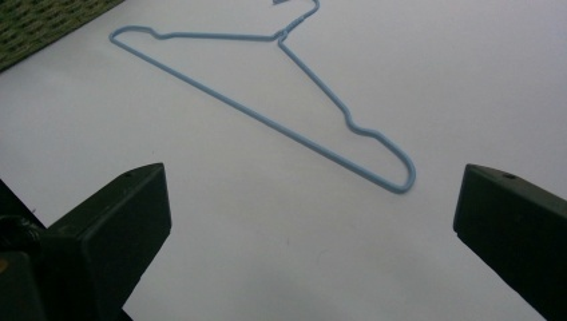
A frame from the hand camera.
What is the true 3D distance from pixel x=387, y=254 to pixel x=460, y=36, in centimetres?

26 cm

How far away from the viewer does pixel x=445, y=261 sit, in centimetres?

19 cm

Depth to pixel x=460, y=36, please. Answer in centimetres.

31 cm

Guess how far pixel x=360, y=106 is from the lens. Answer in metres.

0.27 m

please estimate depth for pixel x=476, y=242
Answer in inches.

3 in

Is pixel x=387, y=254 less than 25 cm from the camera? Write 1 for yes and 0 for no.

1

